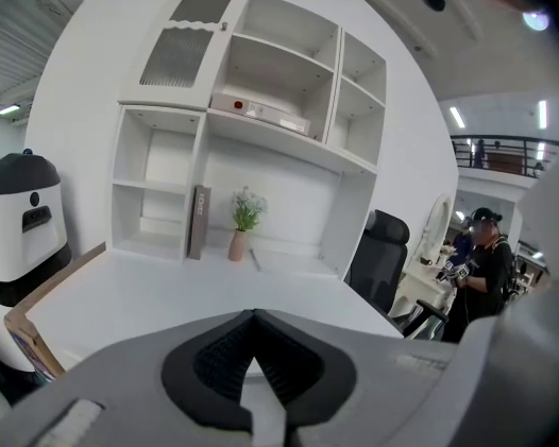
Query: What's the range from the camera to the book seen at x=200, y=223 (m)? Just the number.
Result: 0.523
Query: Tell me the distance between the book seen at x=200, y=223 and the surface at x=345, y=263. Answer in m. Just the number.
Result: 0.670
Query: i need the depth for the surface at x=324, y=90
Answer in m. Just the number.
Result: 0.544
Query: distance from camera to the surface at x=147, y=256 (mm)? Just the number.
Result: 435
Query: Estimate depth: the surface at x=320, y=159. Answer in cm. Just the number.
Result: 70.2
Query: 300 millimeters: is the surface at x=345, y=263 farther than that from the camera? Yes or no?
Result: Yes
